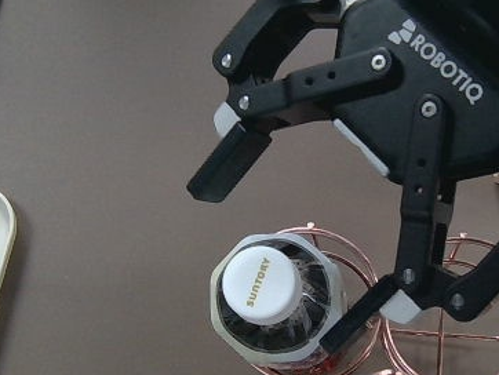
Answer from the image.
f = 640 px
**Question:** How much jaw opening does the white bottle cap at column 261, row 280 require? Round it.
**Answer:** 3cm

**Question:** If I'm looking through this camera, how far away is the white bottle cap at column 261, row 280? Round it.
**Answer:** 26cm

